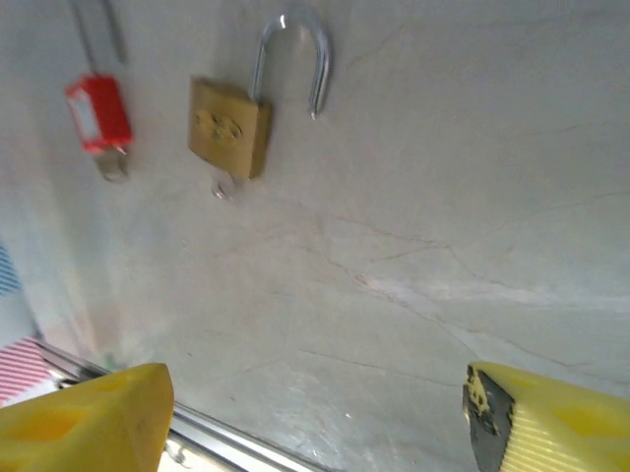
**Question:** For the brass padlock seen at <230, 118> to reach the shackle seen at <298, 15>, which vertical direction in the image does it need to move?
a) up b) down
**Answer:** a) up

**Question:** Should the gripper move to the right or to the left in order to pull away from the brass padlock seen at <230, 118>?
a) left b) right
**Answer:** b) right

